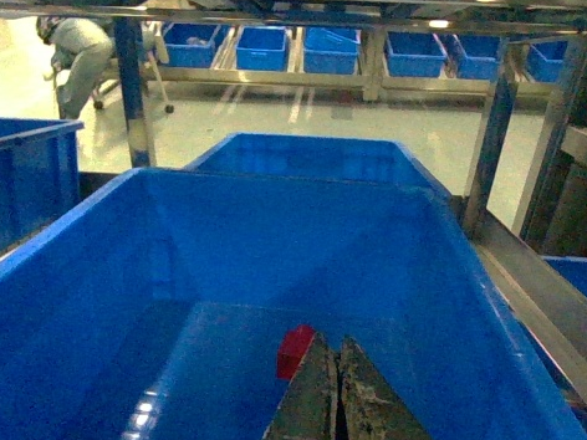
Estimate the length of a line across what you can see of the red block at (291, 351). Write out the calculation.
True size ≈ 6.2 cm
Edges: (278, 378), (305, 324)
Size in the image = √((305 − 278)² + (378 − 324)²) = 60 px
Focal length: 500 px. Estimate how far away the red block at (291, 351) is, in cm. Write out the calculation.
Depth = focal length × true size ÷ size in the image = 500 × 6.2 ÷ 60 = 51.7 cm
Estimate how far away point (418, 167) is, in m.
0.76
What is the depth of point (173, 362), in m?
0.50
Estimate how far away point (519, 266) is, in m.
0.81
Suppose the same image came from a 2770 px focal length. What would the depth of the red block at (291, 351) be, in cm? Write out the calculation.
Depth = focal length × true size ÷ size in the image = 2770 × 6.2 ÷ 60 = 286.2 cm
